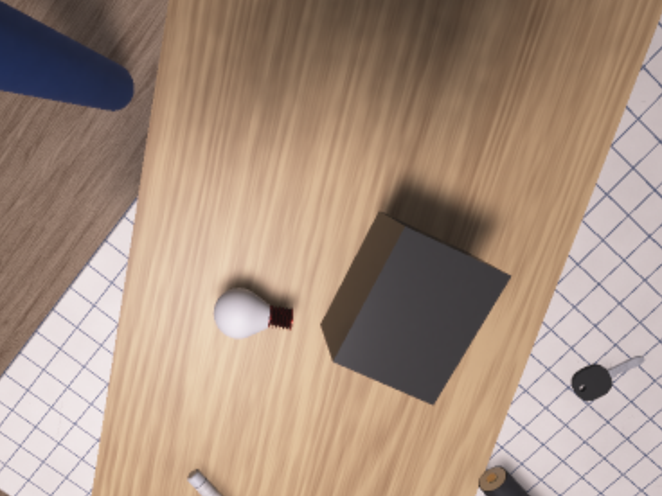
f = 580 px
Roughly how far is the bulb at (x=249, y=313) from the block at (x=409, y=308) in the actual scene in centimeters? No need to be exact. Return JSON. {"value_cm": 9}
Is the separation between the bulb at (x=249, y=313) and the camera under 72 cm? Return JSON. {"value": true}
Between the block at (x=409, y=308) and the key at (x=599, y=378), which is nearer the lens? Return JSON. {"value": "block"}
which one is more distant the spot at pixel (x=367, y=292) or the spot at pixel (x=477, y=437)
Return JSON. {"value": "spot at pixel (x=477, y=437)"}
